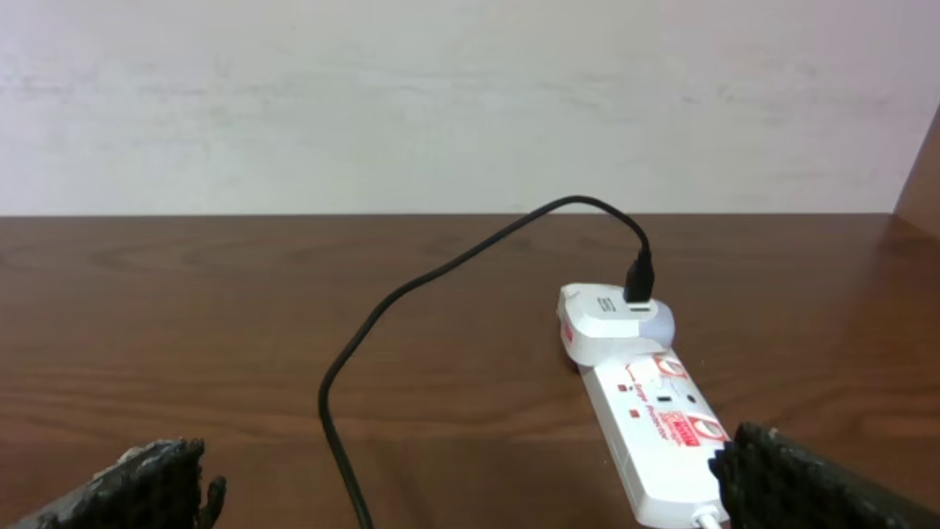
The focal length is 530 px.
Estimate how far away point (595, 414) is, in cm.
34.1
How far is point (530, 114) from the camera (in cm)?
56.5
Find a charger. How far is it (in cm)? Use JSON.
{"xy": [417, 283], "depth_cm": 48.0}
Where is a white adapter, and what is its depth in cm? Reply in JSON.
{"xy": [606, 317], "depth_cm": 33.7}
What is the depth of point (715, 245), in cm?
55.3
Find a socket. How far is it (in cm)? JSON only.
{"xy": [665, 430], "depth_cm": 29.5}
